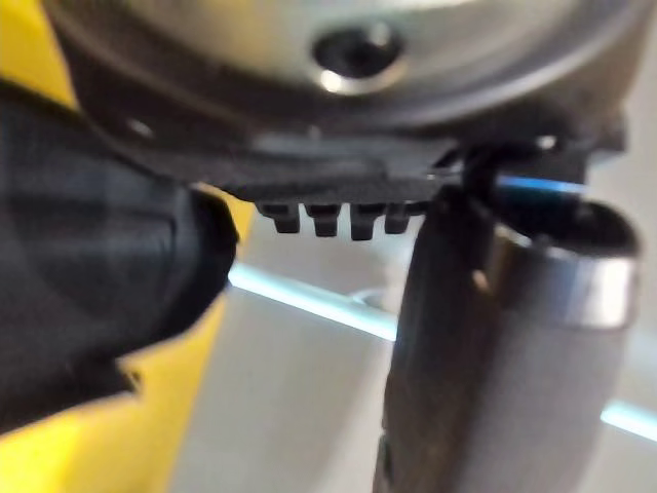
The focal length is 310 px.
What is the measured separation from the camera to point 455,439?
57 mm

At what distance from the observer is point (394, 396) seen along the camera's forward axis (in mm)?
76

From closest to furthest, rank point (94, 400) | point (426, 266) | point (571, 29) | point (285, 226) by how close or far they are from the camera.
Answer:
point (571, 29) → point (426, 266) → point (285, 226) → point (94, 400)

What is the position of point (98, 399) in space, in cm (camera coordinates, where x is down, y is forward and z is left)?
(8.2, 18.8, 15.0)

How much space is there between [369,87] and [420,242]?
0.032 metres

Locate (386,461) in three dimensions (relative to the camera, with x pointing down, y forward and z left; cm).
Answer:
(5.4, 8.5, -1.2)

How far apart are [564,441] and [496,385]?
0.015m

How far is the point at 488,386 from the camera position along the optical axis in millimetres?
51

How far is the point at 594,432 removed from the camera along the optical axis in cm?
5.0

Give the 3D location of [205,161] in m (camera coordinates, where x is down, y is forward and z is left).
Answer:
(-0.019, 0.055, 0.025)

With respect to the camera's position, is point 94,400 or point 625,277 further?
point 94,400

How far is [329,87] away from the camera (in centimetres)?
4.5

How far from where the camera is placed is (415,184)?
6.7 centimetres

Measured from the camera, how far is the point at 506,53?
0.041 metres

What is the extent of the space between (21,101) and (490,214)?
0.566ft

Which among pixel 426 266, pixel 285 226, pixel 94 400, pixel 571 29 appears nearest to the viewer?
pixel 571 29

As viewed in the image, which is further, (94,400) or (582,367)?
(94,400)

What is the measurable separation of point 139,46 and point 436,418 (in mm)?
79

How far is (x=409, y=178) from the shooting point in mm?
62

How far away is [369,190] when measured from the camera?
7.4 cm

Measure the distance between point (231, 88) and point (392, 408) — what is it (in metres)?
0.076

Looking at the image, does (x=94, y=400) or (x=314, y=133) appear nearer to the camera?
(x=314, y=133)
